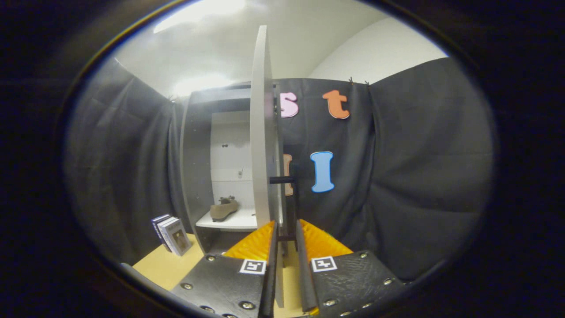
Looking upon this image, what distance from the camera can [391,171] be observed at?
0.76 m

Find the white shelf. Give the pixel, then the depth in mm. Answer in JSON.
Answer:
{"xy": [240, 221], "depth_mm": 516}

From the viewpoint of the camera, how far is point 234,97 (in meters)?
0.48

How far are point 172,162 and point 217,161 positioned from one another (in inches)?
22.78

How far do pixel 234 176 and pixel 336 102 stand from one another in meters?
0.89

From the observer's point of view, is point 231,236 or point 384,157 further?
point 384,157

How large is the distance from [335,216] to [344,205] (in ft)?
0.39

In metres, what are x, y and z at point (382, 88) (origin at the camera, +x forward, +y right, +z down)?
(0.743, 0.707, -0.639)

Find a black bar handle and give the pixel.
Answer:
(290,199)

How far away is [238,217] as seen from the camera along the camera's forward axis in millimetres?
558

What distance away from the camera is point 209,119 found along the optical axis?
25.97 inches

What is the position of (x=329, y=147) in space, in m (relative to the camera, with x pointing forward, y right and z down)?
(0.948, 0.293, -0.133)

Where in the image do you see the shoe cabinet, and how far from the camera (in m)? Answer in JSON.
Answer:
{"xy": [195, 168], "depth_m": 0.517}

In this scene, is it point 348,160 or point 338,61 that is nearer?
point 348,160

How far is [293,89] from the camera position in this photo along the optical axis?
951 millimetres

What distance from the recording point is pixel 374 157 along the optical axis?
35.89 inches

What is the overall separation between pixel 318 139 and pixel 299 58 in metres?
1.75

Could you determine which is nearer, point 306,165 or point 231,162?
point 231,162

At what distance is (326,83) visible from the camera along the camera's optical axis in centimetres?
92.6

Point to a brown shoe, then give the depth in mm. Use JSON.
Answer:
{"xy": [224, 208], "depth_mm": 519}

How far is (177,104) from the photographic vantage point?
96.0 cm
